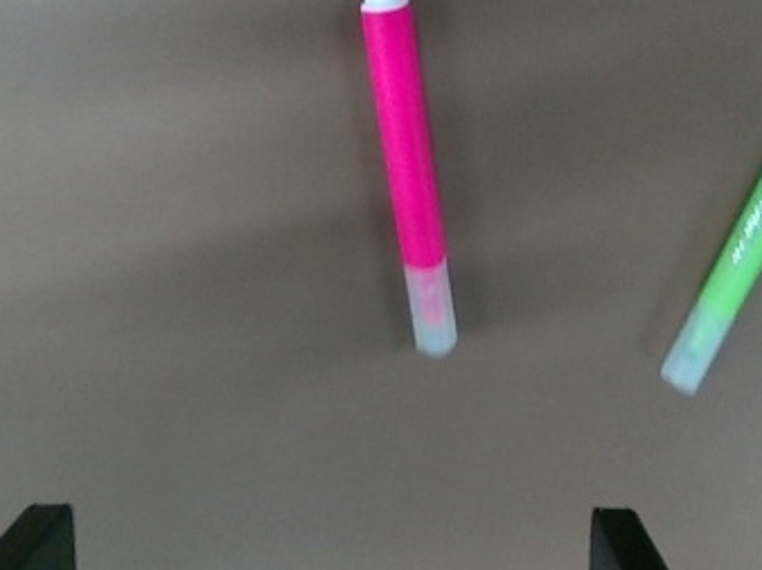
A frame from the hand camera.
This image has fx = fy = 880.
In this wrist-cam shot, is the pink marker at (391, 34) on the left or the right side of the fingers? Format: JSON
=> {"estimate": "right"}
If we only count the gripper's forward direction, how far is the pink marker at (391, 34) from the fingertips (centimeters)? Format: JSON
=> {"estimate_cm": 12.2}
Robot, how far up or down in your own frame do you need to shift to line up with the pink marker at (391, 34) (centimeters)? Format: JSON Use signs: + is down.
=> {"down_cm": -10.3}
